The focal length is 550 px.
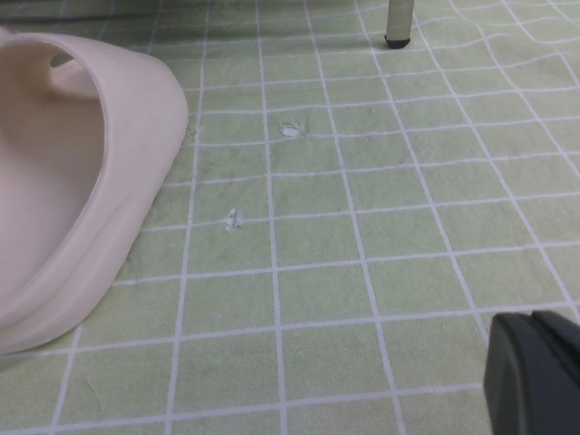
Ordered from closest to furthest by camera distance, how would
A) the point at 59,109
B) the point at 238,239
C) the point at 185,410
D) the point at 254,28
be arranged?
the point at 185,410, the point at 238,239, the point at 59,109, the point at 254,28

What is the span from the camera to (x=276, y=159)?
37.0 centimetres

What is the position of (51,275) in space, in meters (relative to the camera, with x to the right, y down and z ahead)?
(-0.111, 0.027, 0.257)

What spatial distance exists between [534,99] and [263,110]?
202 mm

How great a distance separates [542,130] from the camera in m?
0.378

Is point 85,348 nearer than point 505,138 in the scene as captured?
Yes

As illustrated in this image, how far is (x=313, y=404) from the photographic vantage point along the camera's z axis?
23.7 cm

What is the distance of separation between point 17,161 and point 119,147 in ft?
0.248

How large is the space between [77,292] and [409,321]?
0.162 metres

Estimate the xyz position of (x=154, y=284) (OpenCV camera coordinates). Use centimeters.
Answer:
(-7.2, 3.6, 29.3)

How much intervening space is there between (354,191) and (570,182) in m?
0.133

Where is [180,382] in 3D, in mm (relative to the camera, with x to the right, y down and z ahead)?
(-49, 75, 249)

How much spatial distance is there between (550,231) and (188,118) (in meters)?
0.258

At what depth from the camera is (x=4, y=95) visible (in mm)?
328

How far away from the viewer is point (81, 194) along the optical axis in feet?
1.065

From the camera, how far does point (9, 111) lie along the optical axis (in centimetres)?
33.4

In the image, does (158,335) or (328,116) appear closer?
(158,335)

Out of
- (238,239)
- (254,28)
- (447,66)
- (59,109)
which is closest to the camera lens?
(238,239)

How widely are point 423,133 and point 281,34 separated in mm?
196

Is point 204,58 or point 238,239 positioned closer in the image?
point 238,239

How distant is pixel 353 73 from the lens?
450 millimetres

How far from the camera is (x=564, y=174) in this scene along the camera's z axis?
0.343 metres

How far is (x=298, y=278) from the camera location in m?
0.291
